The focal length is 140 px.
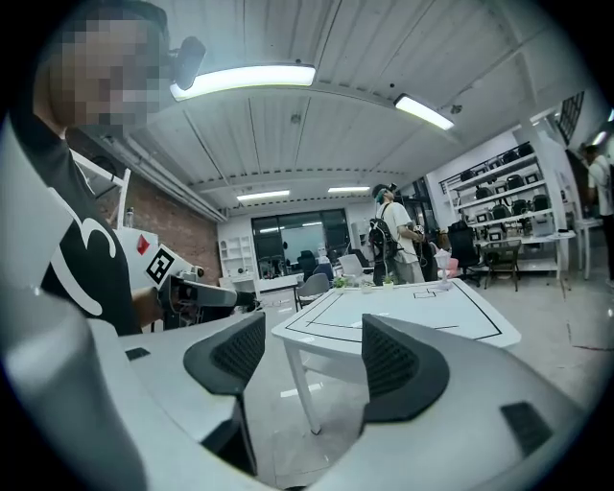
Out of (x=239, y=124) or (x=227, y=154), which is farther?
(x=227, y=154)

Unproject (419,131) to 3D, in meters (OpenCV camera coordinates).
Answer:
(2.098, -2.121, 1.895)

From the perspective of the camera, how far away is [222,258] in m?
4.126

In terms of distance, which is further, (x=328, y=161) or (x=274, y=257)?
(x=274, y=257)

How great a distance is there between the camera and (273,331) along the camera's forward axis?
1.753 ft

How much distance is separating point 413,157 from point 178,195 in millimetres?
5337

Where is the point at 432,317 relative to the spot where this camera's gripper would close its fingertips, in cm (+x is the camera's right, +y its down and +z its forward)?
(43.2, 20.0, 26.7)

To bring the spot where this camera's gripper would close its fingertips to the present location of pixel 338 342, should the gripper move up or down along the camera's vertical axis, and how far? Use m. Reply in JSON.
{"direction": "down", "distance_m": 0.260}

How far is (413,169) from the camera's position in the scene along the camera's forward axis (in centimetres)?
341.7

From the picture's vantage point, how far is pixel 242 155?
2.245 metres

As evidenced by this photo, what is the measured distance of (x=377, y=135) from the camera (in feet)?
6.999

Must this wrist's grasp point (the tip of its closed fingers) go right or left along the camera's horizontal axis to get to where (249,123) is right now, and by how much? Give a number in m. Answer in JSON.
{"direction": "left", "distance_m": 0.809}

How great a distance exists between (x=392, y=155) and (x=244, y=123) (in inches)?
122.94

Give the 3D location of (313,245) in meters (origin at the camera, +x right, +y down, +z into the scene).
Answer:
(0.165, 0.024, 4.734)

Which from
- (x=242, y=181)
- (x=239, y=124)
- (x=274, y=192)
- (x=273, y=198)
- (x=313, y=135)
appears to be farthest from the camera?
(x=273, y=198)

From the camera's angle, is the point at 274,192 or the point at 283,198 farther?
the point at 283,198

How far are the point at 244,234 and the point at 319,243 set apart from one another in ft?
8.186

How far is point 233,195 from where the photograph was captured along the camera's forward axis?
3.603 metres

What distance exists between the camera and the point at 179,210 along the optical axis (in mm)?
2443

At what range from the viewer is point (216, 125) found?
56.78 inches

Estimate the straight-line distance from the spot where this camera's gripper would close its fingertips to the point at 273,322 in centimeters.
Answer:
269.0

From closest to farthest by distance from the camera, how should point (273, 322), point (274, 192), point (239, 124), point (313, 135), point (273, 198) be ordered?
1. point (239, 124)
2. point (313, 135)
3. point (273, 322)
4. point (274, 192)
5. point (273, 198)

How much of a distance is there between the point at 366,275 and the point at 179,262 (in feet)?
9.443

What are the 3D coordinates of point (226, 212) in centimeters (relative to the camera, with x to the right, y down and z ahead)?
(-265.3, -104.3, 430.0)

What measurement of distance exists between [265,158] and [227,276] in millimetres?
3504

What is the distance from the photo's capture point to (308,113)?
5.292 feet

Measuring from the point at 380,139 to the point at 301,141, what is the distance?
1.509 m
